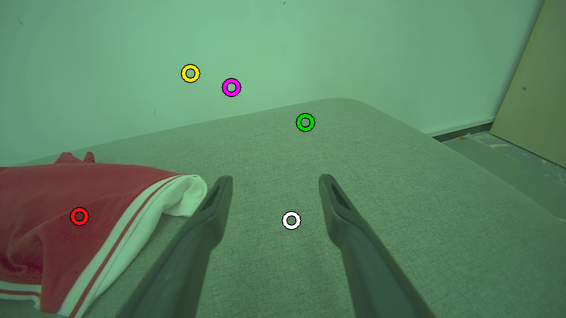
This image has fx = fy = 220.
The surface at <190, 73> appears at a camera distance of 0.541m.
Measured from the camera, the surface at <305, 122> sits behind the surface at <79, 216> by 0.194m.
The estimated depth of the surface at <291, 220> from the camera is 0.212m.
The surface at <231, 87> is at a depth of 0.581m.
